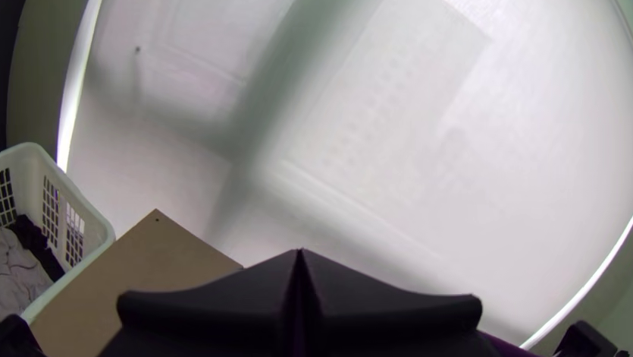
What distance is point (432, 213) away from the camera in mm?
492

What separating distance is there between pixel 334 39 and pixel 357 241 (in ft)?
1.280

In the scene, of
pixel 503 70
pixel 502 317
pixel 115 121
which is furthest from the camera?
pixel 502 317

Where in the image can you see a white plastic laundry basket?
(92, 205)

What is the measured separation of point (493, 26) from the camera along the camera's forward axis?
33.3 cm

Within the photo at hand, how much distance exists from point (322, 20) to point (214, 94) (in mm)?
230

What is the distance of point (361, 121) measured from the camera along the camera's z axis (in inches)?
17.23

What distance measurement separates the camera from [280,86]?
0.424 meters

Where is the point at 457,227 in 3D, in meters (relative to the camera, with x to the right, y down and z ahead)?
(0.306, 0.102, 0.499)

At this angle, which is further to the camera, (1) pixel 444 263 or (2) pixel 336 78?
(1) pixel 444 263

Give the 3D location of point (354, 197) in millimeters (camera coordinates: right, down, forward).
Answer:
(72, 35, 495)

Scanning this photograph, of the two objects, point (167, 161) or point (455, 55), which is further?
point (167, 161)

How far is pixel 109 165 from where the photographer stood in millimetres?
506

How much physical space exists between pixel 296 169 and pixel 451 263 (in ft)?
1.376

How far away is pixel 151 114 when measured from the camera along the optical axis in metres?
0.452

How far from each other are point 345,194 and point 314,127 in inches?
5.54

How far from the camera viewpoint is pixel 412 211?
49.5cm

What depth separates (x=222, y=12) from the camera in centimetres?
37.1
